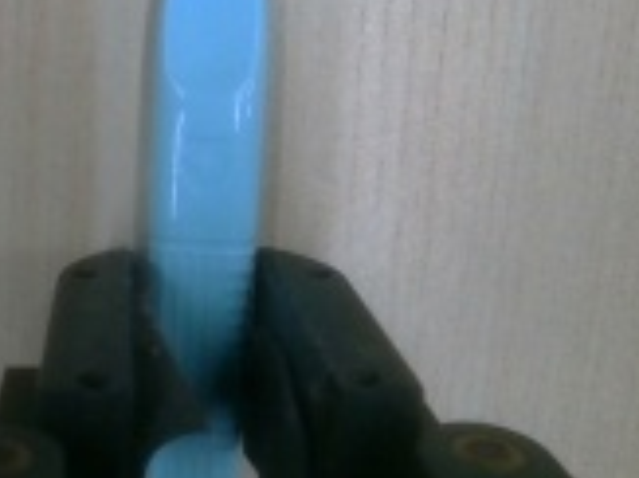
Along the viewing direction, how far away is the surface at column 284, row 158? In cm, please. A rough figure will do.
10 cm

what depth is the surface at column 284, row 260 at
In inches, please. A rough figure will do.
4 in

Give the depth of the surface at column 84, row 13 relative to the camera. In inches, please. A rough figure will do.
4 in

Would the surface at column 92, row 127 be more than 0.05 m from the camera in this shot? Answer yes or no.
yes

